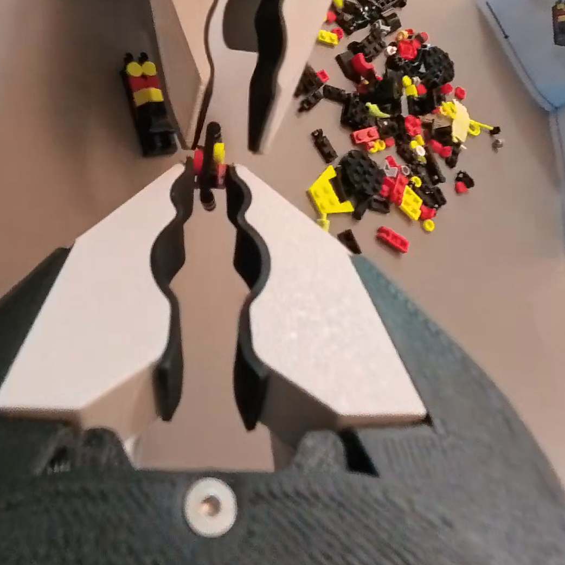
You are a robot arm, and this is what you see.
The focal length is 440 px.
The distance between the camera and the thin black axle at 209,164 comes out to 14.0 cm.
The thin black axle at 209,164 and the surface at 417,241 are 20.0 cm apart.
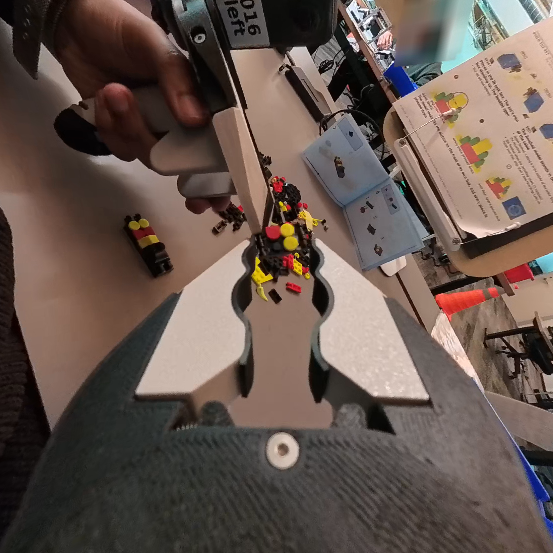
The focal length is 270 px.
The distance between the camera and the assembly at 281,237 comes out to 14.9 cm.
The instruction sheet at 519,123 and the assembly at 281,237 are 51.0 cm apart.
